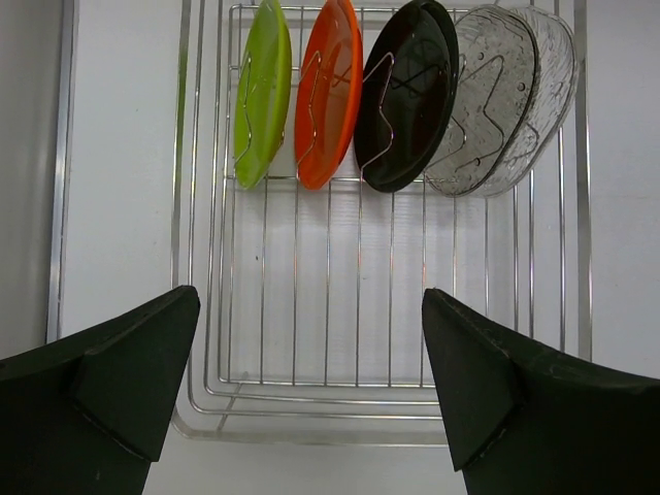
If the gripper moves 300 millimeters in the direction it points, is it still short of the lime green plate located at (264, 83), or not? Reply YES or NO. NO
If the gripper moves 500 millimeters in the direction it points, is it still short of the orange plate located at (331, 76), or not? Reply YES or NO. NO
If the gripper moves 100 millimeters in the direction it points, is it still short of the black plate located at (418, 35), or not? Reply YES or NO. YES
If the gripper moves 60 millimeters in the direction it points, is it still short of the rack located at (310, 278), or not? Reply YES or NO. YES
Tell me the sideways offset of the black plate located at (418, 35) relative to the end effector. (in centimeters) 7.6 right
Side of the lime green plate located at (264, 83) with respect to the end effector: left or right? left
